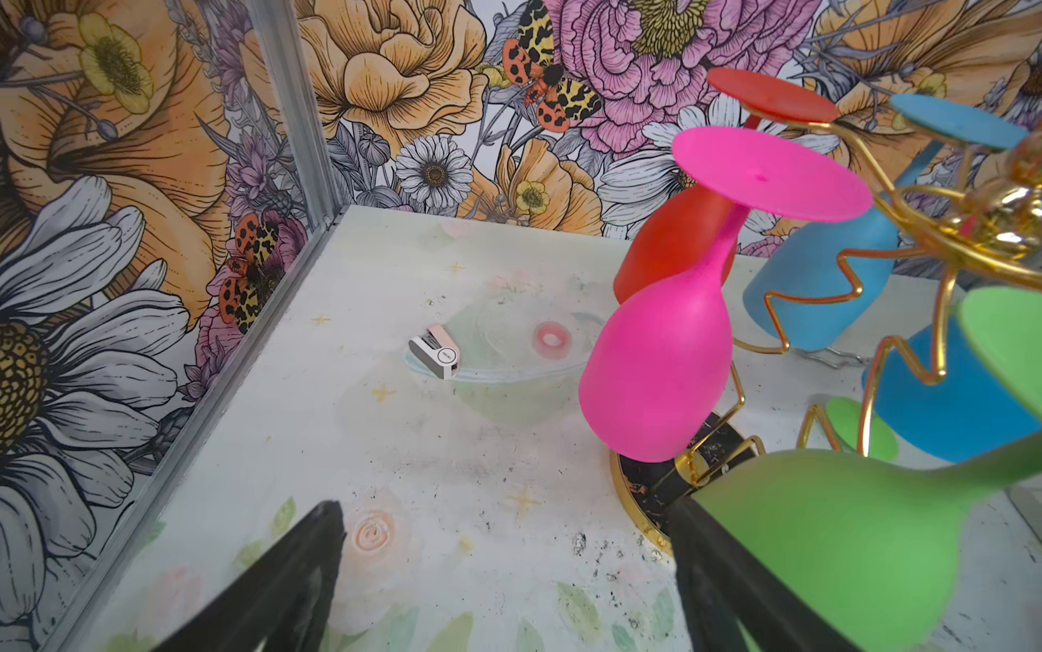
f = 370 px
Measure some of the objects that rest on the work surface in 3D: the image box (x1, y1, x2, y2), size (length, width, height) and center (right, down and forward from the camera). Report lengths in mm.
small white stapler: [409, 325, 460, 380]; [60, 41, 27]; [-96, 33, 429] mm

